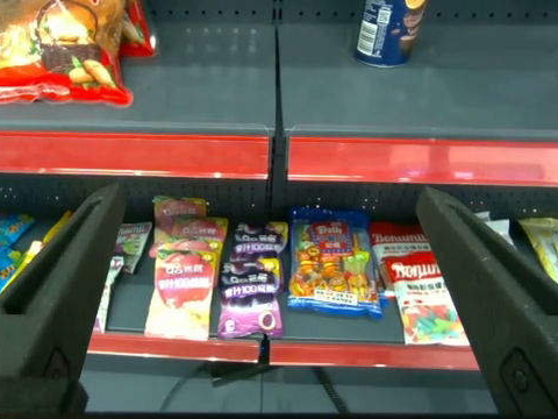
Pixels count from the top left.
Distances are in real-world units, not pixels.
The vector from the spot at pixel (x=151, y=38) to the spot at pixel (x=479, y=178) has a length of 16.0 inches.
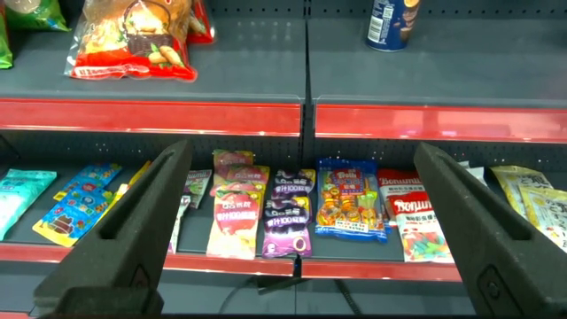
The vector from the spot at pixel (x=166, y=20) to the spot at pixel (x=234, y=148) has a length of 17.5 inches.
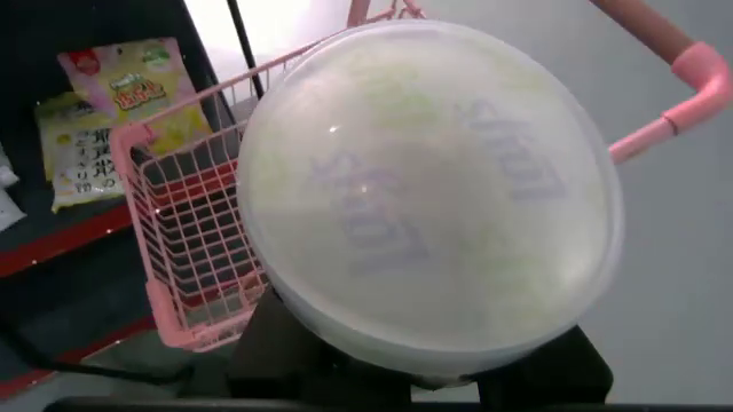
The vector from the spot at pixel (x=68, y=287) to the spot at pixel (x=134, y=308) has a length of 7.0 inches.
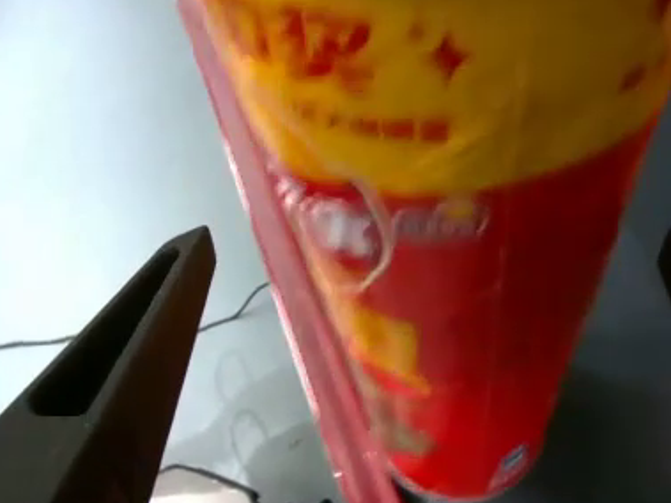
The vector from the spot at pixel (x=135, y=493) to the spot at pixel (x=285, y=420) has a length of 44.3 inches.
